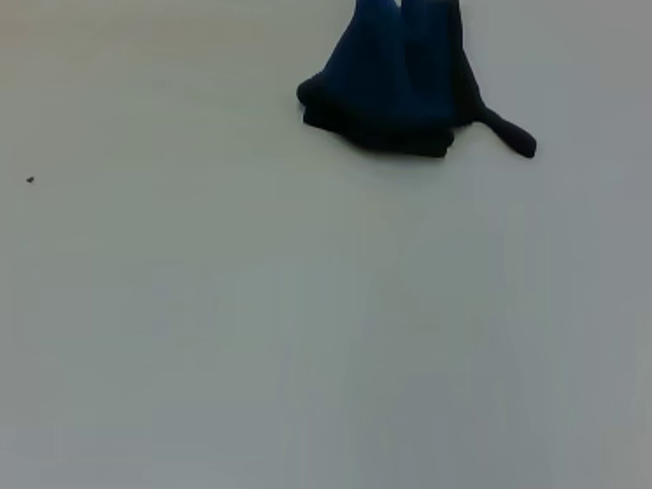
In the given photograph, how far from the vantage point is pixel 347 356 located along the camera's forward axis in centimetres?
53.4

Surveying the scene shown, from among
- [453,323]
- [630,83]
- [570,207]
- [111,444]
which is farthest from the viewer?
[630,83]

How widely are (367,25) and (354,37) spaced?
0.53 inches

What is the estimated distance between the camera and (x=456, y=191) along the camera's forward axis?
0.598 metres

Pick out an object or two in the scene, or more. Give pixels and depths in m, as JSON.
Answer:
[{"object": "rag", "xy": [391, 76], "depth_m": 0.627}]

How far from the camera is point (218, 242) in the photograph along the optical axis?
570 mm

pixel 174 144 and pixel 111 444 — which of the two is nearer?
pixel 111 444

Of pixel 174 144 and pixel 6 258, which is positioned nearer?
pixel 6 258

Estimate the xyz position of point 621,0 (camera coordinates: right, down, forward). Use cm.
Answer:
(18.3, -15.1, 69.2)

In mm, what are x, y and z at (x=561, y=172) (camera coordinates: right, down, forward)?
(131, -40, 609)

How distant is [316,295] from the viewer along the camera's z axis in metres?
0.554

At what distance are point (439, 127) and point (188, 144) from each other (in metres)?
0.142

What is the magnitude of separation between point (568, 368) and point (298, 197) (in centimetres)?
17.0

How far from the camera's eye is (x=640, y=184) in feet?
1.990

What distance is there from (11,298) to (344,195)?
0.188 metres

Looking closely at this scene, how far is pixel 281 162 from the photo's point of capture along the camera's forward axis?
1.985 ft

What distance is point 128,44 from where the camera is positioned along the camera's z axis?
0.653 metres

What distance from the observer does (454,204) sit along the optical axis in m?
0.593
